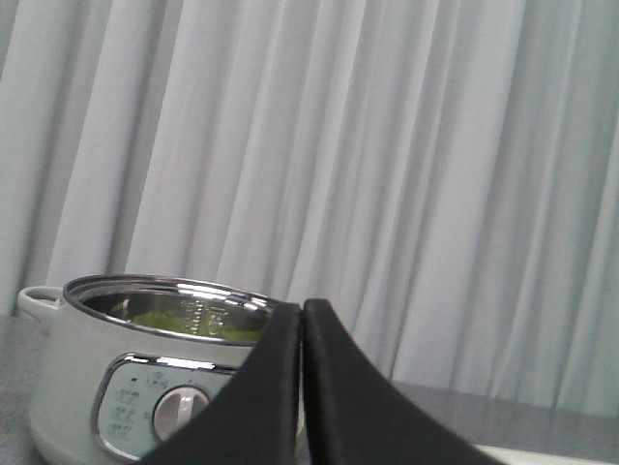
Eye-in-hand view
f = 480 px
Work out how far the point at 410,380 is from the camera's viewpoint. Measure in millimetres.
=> 836 millimetres
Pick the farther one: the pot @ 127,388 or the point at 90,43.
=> The point at 90,43
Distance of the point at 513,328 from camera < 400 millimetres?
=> No
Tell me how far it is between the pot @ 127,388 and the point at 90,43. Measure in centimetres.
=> 61.8 centimetres
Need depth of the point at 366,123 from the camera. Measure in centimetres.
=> 82.9 centimetres
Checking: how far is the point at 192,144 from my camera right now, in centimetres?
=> 79.7 centimetres
